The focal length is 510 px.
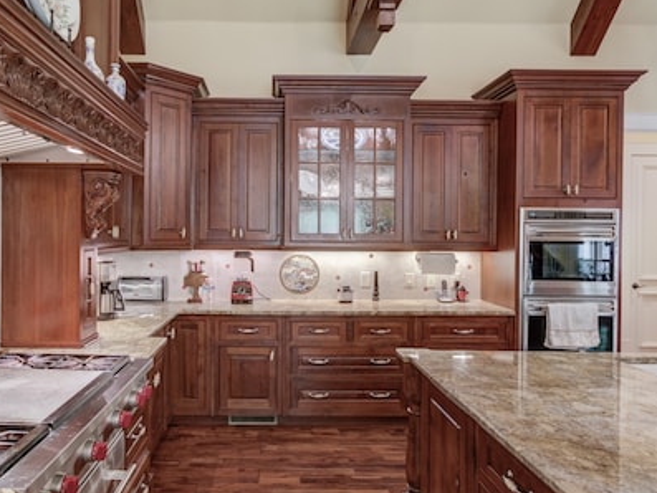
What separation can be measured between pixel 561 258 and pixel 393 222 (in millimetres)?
1290

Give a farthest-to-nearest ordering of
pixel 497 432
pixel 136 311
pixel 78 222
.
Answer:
pixel 136 311, pixel 78 222, pixel 497 432

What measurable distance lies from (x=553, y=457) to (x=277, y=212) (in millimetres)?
3091

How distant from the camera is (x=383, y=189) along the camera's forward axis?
4.20 meters

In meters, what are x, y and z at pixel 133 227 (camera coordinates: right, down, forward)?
(-1.49, -0.15, 3.79)

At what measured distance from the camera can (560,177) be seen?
4033 millimetres

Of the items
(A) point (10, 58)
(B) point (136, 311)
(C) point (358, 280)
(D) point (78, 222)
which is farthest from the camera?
(C) point (358, 280)

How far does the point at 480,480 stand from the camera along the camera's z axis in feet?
5.62

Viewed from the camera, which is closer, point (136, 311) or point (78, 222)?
point (78, 222)

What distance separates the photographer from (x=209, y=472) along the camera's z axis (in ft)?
10.3

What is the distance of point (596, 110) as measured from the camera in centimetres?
402

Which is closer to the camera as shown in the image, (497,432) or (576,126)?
(497,432)

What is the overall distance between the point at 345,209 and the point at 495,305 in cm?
149

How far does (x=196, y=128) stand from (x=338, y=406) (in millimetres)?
2444

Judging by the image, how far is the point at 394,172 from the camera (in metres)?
4.18

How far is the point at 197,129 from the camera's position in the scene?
402 cm

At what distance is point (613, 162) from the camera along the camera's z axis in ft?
13.3

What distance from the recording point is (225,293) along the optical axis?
14.5 feet

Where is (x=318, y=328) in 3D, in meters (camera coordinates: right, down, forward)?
(-0.09, 0.62, 3.95)

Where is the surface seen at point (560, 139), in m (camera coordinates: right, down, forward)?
(1.77, -0.83, 4.02)

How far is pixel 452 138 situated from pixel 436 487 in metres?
2.85

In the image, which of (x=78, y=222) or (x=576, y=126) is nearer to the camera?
(x=78, y=222)

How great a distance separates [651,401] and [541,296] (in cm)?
227
